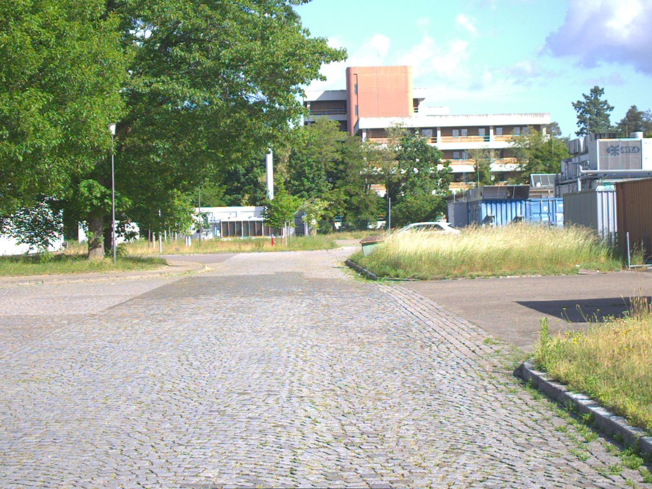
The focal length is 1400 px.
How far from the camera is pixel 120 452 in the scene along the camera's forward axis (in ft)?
31.0

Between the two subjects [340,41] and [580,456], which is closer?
[580,456]

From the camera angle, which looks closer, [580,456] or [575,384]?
[580,456]

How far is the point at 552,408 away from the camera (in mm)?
12065

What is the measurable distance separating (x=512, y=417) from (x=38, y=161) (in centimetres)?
3083

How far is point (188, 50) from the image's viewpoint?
5182 centimetres

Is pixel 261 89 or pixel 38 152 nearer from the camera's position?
pixel 38 152

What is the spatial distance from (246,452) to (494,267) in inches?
1158

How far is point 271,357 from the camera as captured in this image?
642 inches

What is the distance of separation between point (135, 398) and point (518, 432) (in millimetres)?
3665

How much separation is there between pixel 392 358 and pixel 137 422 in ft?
19.1

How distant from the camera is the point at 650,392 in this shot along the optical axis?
11068 mm

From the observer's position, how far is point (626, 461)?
9366 millimetres

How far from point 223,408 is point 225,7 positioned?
137ft

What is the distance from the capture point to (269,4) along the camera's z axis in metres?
54.7

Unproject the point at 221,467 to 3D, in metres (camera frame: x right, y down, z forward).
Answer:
(-0.66, 1.41, 8.85)

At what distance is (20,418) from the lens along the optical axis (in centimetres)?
1137

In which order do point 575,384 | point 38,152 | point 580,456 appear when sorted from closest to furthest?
point 580,456, point 575,384, point 38,152

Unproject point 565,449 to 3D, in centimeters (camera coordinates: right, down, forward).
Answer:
(170, 144, 992)

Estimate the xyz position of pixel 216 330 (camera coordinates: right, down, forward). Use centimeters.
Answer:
(-164, 127, 2077)

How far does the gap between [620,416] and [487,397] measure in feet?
7.29

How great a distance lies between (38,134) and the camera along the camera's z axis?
4003 centimetres

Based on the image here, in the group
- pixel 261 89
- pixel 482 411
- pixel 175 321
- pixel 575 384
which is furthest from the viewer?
pixel 261 89
